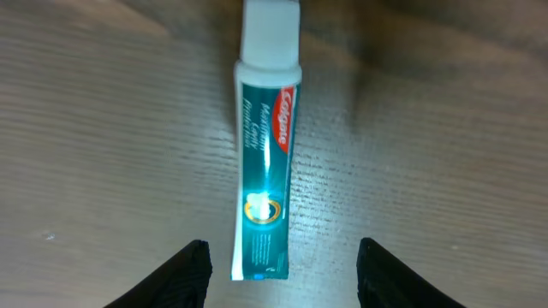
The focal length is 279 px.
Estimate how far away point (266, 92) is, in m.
0.086
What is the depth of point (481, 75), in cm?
10.1
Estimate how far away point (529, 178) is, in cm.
12.3
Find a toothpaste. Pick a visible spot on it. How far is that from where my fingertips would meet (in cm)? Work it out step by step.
Where the fingertips would meet: at (272, 253), depth ≈ 9.5 cm
Toothpaste: at (266, 172), depth ≈ 10.4 cm
Ahead = object depth - fingertip depth = 10.4 - 9.5 = 0.9 cm
Right of the fingertips ≈ -0.2 cm
Down from the fingertips ≈ -2.7 cm
Distance = sqrt(ahead^2 + right^2 + down^2) = sqrt(0.9^2 + (-0.2)^2 + (-2.7)^2) = 2.9 cm
